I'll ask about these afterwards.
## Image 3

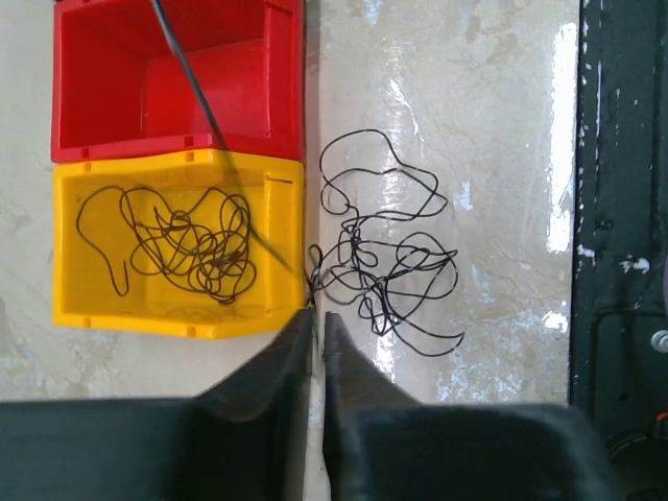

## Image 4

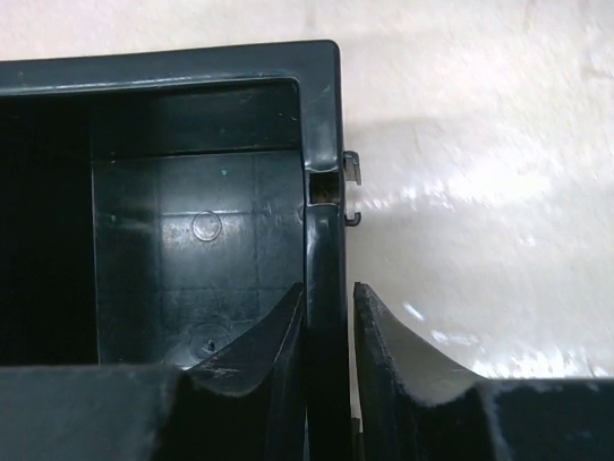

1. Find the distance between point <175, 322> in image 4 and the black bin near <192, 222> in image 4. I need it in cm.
It comes to 4.1 centimeters.
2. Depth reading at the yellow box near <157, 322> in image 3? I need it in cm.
I'd estimate 26.9 centimeters.
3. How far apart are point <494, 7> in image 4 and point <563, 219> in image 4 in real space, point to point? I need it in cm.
It's about 8.9 centimeters.
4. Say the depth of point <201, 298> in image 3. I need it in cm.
Point <201, 298> in image 3 sits about 34.0 centimeters away.
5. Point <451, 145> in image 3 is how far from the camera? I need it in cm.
Maybe 28.8 centimeters.
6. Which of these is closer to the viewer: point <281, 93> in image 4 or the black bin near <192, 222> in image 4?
That's point <281, 93> in image 4.
